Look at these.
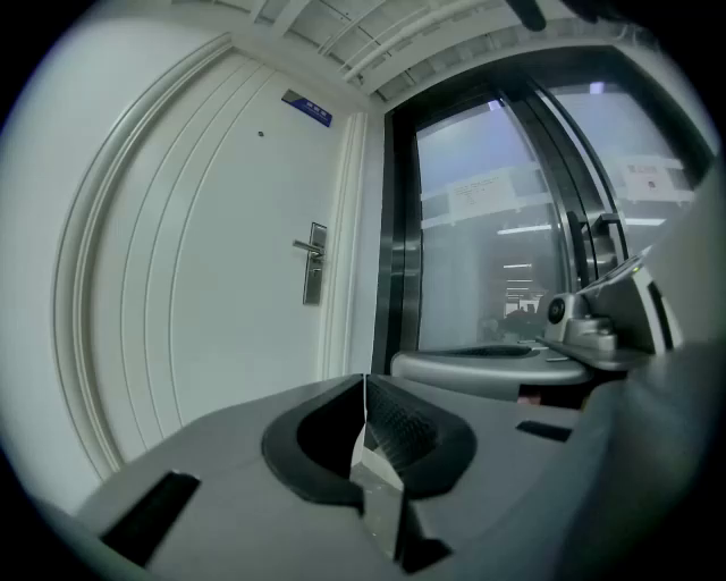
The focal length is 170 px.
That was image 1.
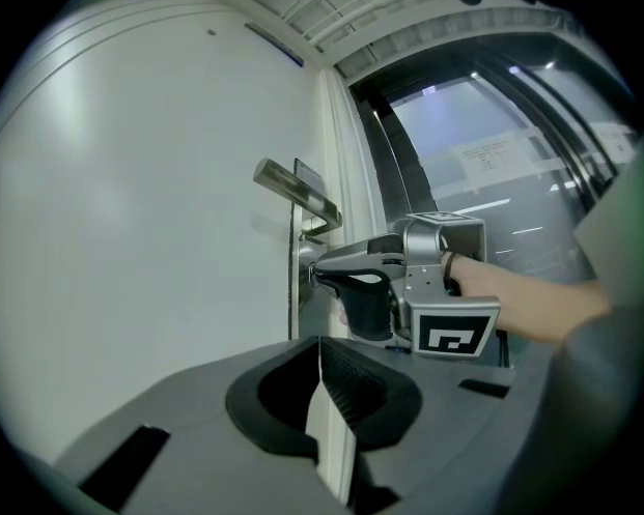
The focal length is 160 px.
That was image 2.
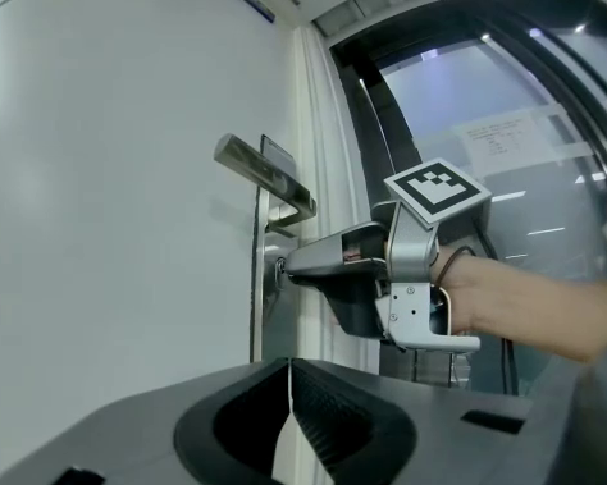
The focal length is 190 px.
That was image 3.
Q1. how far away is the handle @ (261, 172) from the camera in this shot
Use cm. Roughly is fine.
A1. 16

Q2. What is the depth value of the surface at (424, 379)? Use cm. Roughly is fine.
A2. 43

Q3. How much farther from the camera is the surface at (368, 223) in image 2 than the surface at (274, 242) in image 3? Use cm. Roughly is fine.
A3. 9

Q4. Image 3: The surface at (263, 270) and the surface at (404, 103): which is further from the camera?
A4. surface at (404, 103)

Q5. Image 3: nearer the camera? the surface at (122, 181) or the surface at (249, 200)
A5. surface at (122, 181)

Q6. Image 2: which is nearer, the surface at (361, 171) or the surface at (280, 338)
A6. surface at (280, 338)

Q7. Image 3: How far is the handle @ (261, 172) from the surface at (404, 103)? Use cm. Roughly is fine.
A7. 92

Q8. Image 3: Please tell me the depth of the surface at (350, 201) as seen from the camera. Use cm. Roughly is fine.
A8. 36

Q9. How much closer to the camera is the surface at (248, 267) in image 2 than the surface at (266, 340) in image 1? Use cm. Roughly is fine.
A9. 34

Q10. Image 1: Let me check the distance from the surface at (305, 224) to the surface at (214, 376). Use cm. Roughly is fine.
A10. 59

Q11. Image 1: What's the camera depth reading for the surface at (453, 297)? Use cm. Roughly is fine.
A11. 72

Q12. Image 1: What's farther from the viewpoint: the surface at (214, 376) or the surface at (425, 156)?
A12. surface at (425, 156)

